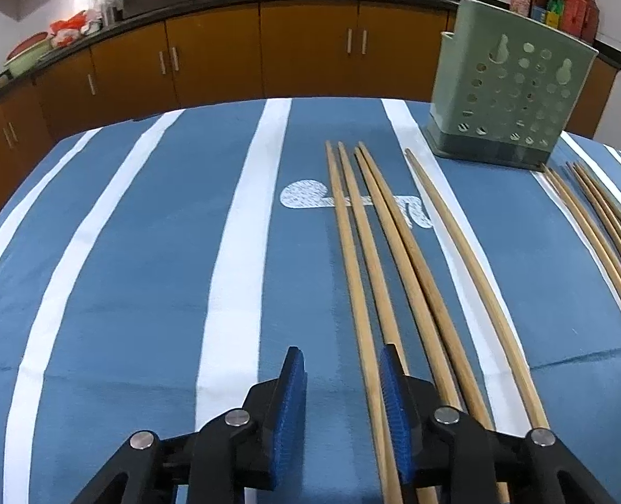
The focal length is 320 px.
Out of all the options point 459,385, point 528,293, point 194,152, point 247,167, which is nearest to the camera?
point 459,385

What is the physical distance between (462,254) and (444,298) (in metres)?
0.04

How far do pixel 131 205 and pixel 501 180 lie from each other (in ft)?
1.00

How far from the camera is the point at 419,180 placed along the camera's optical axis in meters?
0.23

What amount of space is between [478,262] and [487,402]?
0.270 ft

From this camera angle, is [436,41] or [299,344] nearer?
[299,344]

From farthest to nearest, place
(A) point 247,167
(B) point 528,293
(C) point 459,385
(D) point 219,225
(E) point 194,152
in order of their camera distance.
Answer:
(E) point 194,152
(A) point 247,167
(D) point 219,225
(B) point 528,293
(C) point 459,385

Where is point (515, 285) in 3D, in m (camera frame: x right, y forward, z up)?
(0.120, 0.163, -0.018)

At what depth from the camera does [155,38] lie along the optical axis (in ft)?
3.24

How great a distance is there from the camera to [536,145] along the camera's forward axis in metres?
0.24

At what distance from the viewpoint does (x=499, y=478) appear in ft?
0.18

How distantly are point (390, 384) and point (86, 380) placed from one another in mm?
150

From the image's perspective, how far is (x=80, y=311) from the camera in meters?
0.16

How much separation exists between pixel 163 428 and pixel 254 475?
7.8cm

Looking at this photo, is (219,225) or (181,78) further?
(181,78)

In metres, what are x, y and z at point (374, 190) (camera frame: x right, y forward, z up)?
(0.043, 0.217, 0.042)

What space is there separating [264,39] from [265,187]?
3.841ft

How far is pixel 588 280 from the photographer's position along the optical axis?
16.2 centimetres

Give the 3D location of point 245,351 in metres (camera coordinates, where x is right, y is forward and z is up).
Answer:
(-0.031, 0.143, -0.045)

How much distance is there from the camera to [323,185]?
0.751 feet

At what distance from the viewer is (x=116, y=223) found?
210 mm

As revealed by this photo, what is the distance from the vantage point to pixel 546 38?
0.16 m
